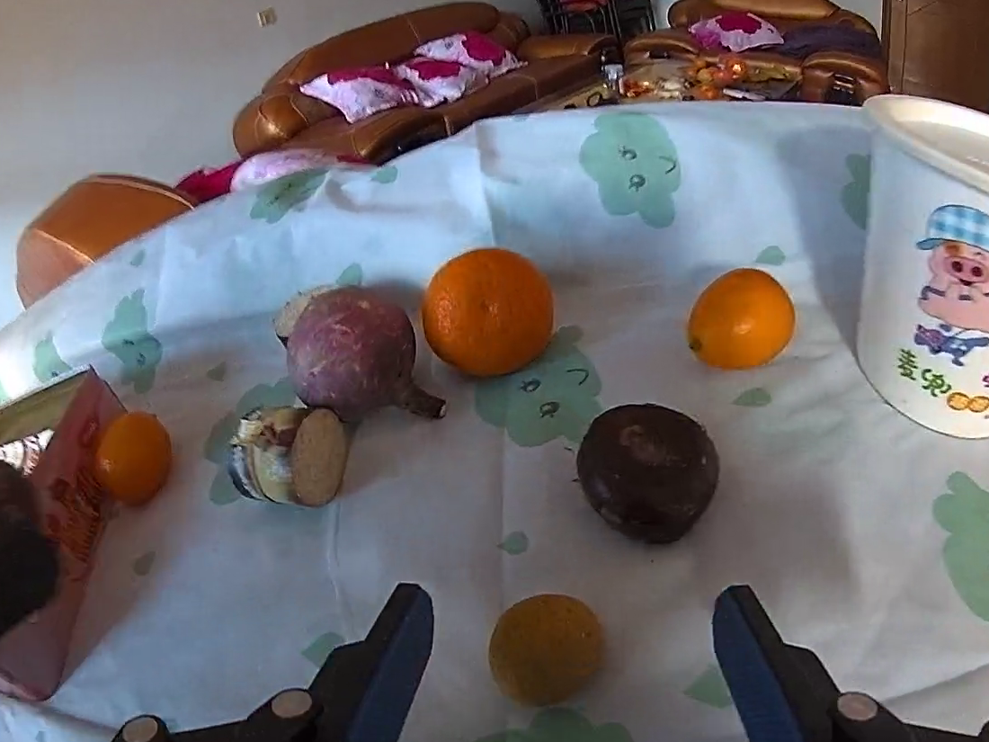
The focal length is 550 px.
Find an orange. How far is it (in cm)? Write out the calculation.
Pixel: (485, 309)
Opposite edges: (422, 312), (553, 312)
Size in pixels = 553 - 422 = 131 px
Real size ≈ 4.7 cm
Distance from the camera = focal length × real size / size in pixels = 550 × 4.7 / 131 = 19.7 cm
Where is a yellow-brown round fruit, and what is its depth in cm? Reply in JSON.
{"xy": [546, 647], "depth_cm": 11.8}
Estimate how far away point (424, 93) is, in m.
2.004
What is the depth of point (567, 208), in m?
0.224
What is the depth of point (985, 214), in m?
0.101
